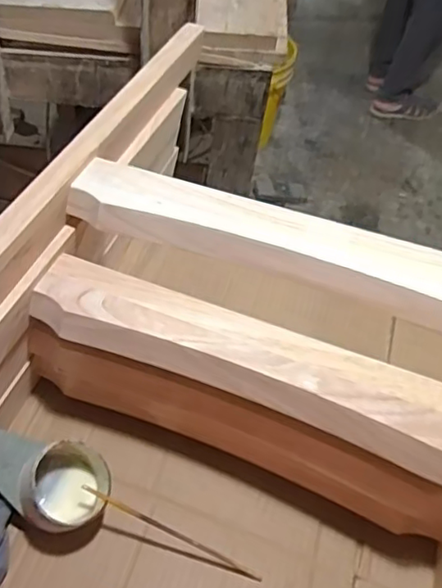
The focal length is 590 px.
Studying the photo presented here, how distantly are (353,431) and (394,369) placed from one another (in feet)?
0.24

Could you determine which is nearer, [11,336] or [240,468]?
[11,336]

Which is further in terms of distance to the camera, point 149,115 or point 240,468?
point 149,115

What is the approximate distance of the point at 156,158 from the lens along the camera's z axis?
830 mm

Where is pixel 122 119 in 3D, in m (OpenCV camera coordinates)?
(-0.120, -0.208, 0.692)

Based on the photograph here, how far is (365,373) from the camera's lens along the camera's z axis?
1.865 ft

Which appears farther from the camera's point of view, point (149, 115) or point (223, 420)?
point (149, 115)

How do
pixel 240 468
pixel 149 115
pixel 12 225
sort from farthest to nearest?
pixel 149 115
pixel 240 468
pixel 12 225

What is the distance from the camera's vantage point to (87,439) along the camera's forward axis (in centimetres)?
66.2

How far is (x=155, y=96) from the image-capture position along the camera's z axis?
774mm

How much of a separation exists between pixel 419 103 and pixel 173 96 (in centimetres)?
207.5

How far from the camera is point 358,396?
1.816ft

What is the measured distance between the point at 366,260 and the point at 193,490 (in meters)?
0.30

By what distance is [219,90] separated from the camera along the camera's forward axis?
1209 mm

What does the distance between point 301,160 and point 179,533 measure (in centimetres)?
197.6

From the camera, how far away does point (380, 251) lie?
0.61 m

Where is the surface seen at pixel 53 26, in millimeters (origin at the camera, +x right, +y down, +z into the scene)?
(-341, -545, 1150)

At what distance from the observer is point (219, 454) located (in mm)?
673

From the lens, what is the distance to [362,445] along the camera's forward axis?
55.1 cm

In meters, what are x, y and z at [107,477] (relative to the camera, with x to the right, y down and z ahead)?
(-0.116, 0.183, 0.587)

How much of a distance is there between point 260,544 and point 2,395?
30.5cm

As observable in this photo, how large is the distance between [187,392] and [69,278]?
17.0 centimetres

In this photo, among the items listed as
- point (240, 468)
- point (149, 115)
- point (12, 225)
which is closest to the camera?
point (12, 225)
